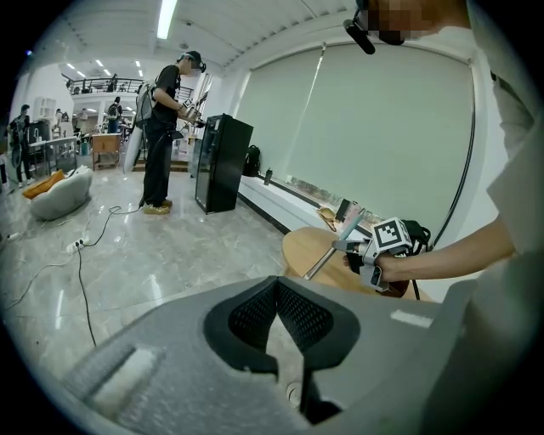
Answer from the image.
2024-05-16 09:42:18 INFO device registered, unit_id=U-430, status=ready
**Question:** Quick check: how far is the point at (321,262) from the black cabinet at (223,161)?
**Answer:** about 1.3 m

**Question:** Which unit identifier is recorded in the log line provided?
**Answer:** The recorded unit identifier is U-430.

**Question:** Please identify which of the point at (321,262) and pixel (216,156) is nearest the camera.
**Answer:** the point at (321,262)

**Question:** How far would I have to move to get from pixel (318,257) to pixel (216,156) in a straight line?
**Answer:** about 1.2 m

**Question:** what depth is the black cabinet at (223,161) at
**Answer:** about 1.2 m

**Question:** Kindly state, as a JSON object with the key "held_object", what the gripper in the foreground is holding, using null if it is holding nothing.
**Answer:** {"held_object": null}

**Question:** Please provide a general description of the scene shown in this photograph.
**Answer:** The photograph shows a bright, spacious indoor area with a glossy tiled floor, seen through a wide-angle lens with gripper jaws in the foreground. A person wearing dark clothing and headgear stands beside a dark cabinet, while another person at the right reaches over a round wooden table with a device bearing a black-and-white marker. Further people and furniture are visible in the background.

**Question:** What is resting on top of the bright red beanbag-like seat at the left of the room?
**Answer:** The seat is pale grey or white, not red; an orange-yellow item rests on it.

